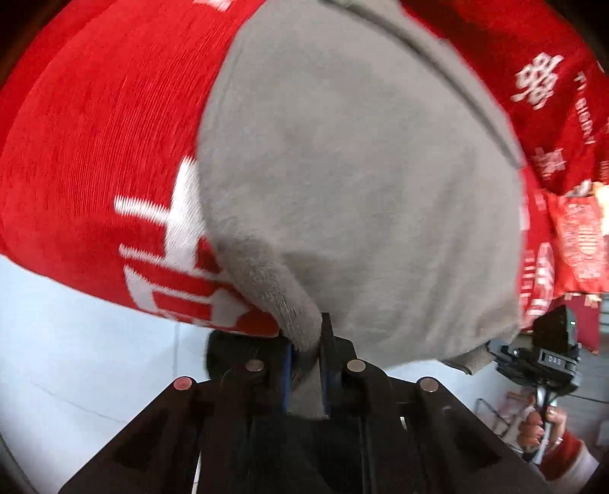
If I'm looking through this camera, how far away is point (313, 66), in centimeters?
11.2 cm
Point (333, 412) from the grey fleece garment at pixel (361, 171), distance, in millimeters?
131 mm
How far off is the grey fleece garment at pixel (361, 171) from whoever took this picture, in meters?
0.138 m
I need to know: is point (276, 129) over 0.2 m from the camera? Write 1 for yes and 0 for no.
0
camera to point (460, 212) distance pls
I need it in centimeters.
16.5 cm
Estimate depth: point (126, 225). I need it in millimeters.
118 mm
